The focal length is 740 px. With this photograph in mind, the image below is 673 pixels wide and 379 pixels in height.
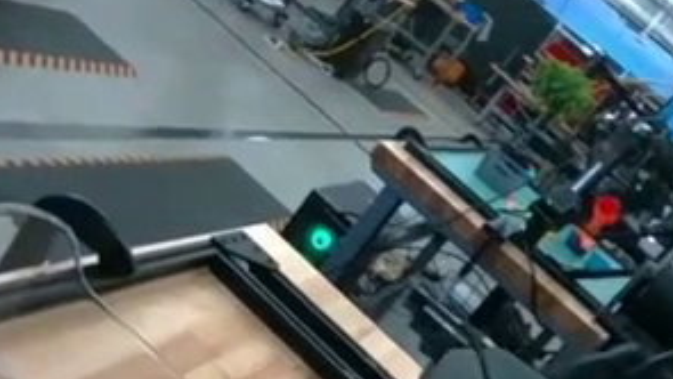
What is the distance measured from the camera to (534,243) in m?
1.760

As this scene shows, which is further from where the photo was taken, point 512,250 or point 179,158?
point 179,158

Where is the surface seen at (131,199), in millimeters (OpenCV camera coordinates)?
(-711, 43, 2698)

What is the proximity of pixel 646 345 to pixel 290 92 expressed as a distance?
4.624 metres

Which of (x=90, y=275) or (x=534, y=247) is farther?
(x=534, y=247)

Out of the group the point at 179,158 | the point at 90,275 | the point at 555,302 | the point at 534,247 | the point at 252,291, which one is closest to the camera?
the point at 90,275

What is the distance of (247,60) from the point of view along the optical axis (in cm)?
498.6

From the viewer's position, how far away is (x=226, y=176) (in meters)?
3.360

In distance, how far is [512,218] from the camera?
71.55 inches

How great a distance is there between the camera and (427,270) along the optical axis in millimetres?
2770

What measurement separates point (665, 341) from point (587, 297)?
134.3 centimetres

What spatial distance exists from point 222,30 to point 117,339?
4749mm

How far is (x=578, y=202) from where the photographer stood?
1.848 meters

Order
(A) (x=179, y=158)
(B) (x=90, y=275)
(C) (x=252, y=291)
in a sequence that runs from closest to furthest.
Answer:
1. (B) (x=90, y=275)
2. (C) (x=252, y=291)
3. (A) (x=179, y=158)

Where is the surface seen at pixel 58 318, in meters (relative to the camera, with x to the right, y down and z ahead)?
(-0.210, 0.099, 0.581)

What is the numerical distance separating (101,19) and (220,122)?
82.0 centimetres

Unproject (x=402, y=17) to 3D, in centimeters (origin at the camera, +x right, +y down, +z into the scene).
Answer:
(47.4, -118.1, 522.0)

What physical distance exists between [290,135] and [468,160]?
2217 mm

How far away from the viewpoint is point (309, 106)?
492.1 cm

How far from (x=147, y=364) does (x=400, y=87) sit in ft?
16.038

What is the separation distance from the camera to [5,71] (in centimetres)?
294.0

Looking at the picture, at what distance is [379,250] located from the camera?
2030 millimetres
